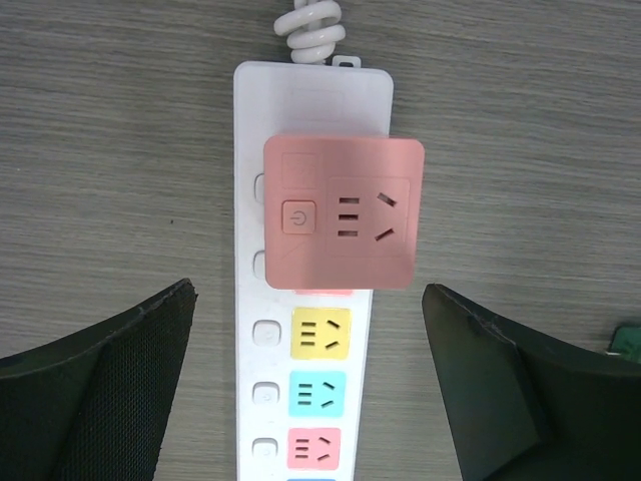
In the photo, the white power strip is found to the left of the gripper.
